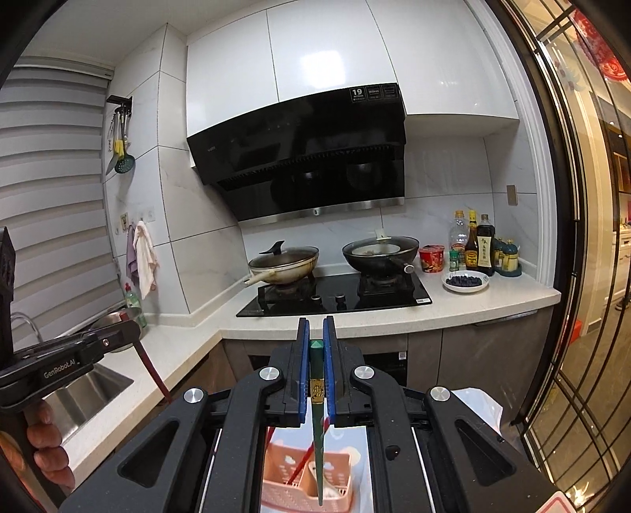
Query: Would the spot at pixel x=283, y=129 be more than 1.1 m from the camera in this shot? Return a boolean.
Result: false
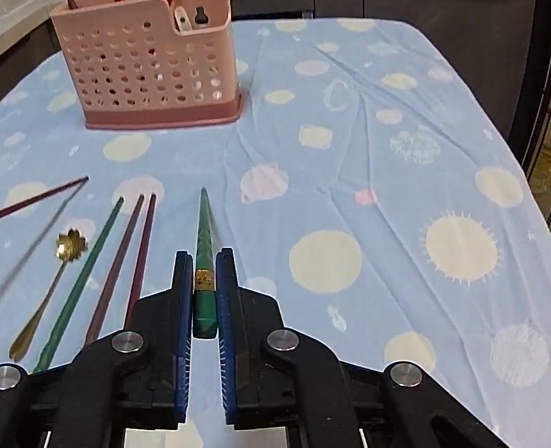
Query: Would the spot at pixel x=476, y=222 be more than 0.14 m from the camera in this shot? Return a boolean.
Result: true
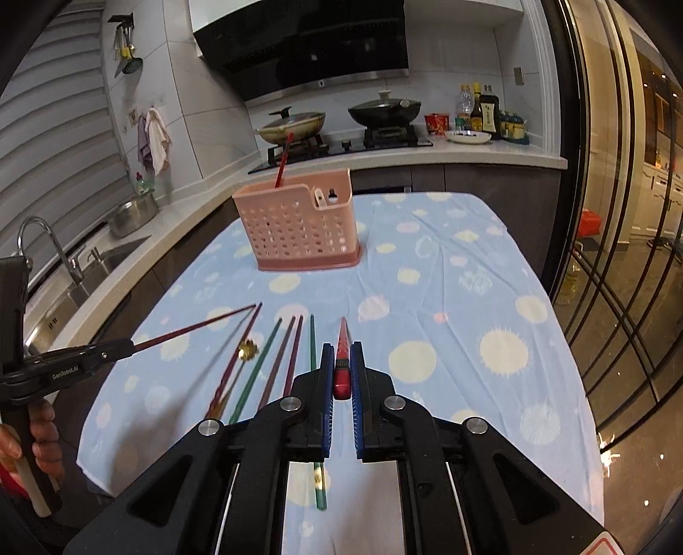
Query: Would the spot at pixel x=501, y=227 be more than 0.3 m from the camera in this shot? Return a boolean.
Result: true
